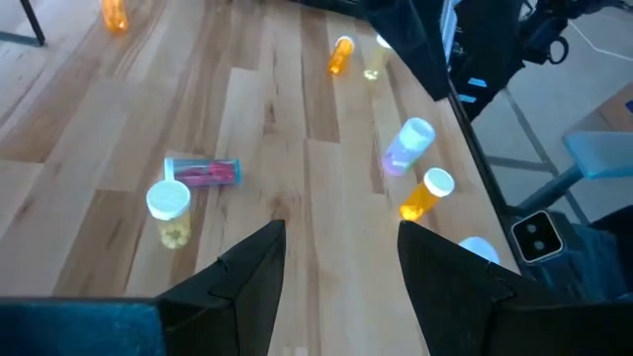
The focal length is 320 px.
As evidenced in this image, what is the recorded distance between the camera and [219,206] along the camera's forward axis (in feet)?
0.938

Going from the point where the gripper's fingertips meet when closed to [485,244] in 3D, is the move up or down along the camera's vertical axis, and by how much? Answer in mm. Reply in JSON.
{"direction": "down", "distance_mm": 33}

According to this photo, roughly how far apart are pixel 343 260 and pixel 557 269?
0.700 ft

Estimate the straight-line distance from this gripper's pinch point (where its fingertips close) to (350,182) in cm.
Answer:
23.5

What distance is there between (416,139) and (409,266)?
24.7 cm

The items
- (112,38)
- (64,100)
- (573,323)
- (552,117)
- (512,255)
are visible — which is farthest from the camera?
(552,117)

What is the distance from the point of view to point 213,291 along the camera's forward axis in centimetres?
6.0

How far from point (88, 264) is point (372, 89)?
0.378 metres

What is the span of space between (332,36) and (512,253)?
0.396m

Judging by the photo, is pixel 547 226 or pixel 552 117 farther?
pixel 552 117

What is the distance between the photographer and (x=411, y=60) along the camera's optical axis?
201 mm

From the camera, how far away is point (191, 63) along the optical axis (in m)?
0.383

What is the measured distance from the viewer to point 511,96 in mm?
2326

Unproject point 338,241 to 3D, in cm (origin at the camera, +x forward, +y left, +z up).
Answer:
(29.8, -1.9, -5.7)

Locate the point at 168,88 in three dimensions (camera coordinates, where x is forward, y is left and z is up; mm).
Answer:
(350, 165, 101)

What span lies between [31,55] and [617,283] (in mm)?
621

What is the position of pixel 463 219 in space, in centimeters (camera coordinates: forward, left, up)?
(35.5, -16.1, -4.3)

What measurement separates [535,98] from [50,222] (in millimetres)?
2921

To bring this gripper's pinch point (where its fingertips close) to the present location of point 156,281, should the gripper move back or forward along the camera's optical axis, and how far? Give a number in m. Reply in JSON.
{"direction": "forward", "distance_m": 0.128}

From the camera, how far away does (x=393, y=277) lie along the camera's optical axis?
11.50 inches

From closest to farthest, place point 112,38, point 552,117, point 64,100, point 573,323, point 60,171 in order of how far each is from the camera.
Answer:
point 573,323 → point 60,171 → point 64,100 → point 112,38 → point 552,117

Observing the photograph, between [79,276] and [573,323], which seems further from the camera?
[79,276]

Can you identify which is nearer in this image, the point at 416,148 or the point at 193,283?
the point at 193,283

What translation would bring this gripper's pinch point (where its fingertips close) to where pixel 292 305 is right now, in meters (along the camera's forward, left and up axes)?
(0.145, 0.031, -0.080)

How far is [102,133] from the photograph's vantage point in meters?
0.296

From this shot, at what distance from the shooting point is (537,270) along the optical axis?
1.050 ft

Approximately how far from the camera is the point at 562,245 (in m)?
0.300
